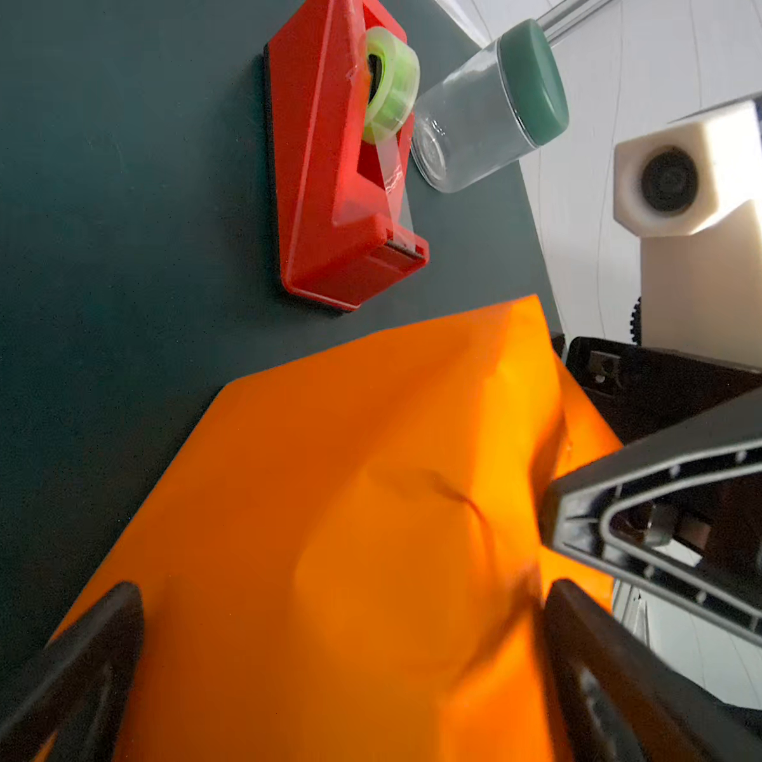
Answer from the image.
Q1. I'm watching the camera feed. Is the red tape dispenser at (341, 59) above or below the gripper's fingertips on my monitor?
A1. In the image, the red tape dispenser at (341, 59) is above the gripper's fingertips.

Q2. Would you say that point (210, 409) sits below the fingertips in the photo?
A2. No.

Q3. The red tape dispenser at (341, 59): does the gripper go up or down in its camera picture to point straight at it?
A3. It has to go up to point at the red tape dispenser at (341, 59).

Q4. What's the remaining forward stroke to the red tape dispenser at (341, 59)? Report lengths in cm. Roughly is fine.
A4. Around 19 centimeters to go.

